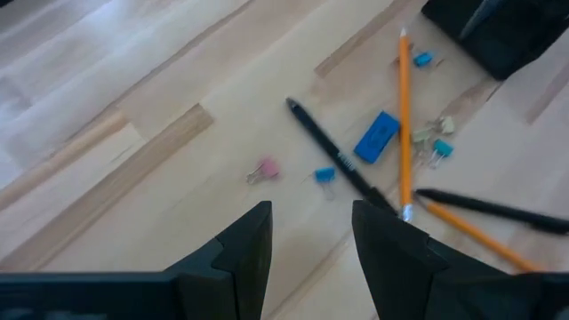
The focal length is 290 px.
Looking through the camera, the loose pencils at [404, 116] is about 25 cm away.
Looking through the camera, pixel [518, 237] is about 24 cm away.
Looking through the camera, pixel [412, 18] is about 28 cm away.
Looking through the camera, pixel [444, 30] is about 28 cm away.
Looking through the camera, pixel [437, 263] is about 6 cm away.
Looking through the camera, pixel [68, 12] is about 26 cm away.
